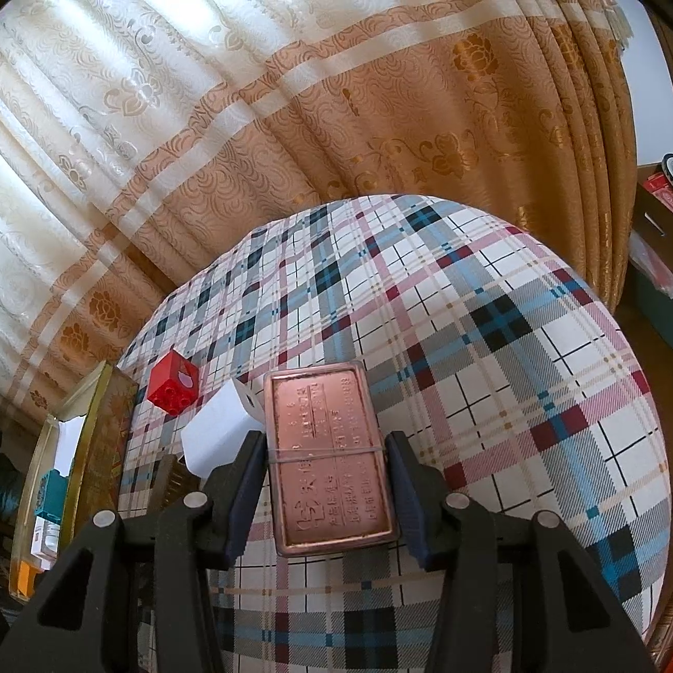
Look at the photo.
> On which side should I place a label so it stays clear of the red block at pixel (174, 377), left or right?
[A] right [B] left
[A]
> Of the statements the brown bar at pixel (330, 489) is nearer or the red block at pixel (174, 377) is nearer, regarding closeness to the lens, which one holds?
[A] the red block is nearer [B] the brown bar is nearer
[B]
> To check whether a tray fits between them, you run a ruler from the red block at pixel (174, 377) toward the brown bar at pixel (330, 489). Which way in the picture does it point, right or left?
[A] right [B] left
[A]
